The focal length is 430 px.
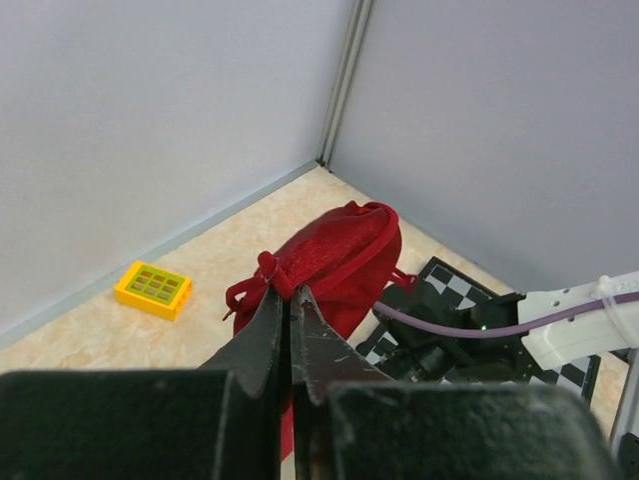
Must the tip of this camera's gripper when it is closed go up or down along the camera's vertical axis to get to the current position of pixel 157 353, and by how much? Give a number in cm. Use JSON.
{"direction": "down", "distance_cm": 14.3}

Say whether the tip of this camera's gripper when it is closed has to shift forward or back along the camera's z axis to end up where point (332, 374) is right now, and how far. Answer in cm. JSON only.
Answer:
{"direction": "back", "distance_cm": 7.2}

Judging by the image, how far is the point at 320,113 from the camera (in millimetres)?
956

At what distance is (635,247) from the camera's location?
2.475ft

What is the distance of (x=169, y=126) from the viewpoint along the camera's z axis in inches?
24.49

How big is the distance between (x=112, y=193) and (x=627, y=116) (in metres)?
0.776

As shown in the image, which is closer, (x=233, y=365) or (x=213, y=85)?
(x=233, y=365)

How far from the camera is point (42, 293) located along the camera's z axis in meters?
0.595

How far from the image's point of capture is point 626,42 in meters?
0.640

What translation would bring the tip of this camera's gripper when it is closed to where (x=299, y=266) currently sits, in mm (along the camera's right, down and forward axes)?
(4, -11, -6)

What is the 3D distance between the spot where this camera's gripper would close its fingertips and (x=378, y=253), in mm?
37

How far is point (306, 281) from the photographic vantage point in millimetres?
144

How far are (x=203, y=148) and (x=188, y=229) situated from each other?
16.2cm

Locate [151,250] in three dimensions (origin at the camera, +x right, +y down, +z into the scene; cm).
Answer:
(-29.4, 1.8, 73.3)

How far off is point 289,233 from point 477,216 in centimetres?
38.7

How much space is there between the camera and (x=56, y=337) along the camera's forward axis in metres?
0.585

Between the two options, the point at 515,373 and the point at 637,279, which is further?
the point at 515,373

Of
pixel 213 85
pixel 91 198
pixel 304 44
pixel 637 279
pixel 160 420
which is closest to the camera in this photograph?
pixel 160 420

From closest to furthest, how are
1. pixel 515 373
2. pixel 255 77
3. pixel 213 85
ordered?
pixel 515 373 → pixel 213 85 → pixel 255 77

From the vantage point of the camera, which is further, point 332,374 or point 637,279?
point 637,279

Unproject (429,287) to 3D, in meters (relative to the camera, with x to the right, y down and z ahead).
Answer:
(0.116, 0.050, 0.465)

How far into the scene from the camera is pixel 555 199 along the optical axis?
31.33 inches

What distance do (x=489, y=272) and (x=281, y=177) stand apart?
493 millimetres

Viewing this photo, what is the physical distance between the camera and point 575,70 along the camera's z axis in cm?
68.9

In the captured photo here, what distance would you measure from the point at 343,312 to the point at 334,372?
0.270ft

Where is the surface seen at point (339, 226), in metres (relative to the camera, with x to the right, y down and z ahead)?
(0.007, -0.005, 0.153)

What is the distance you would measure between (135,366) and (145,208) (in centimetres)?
24.4
